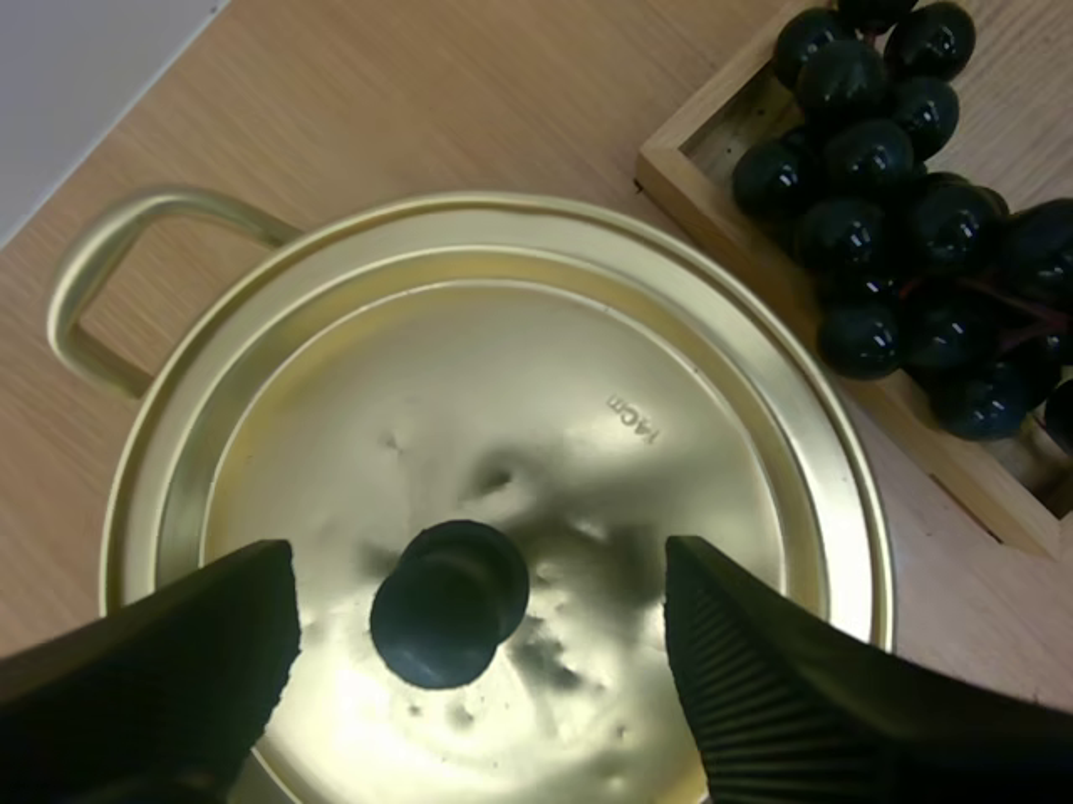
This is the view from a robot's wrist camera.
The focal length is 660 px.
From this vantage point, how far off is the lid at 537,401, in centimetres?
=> It's about 14.3 cm away.
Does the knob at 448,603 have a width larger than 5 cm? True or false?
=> false
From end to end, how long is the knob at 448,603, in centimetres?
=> Somewhere around 3.4 cm.
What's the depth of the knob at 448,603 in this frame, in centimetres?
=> It's 11.3 cm away.
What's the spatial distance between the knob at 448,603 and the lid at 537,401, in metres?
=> My estimate is 0.048 m.
